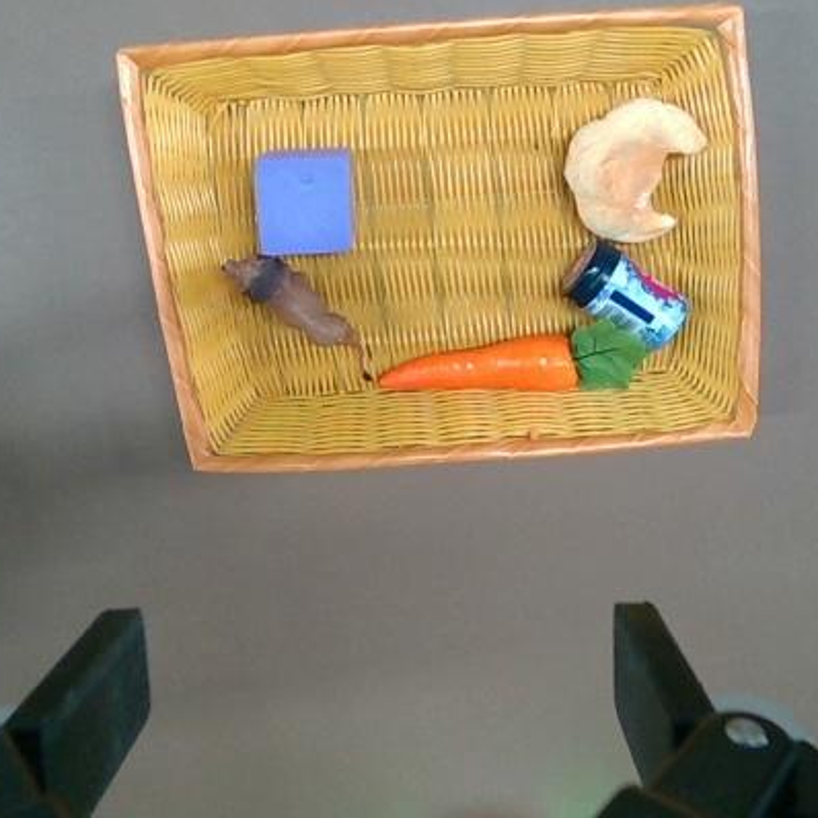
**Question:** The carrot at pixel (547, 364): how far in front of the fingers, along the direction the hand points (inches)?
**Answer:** Around 15.4 in

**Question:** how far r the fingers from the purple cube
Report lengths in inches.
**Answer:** Around 15.1 in

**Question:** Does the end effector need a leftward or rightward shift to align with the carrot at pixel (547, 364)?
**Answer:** Right

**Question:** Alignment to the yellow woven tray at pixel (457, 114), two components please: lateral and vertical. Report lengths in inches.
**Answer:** Right: 1.1 in, up: 6.4 in

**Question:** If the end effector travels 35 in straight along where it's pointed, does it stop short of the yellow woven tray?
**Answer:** No

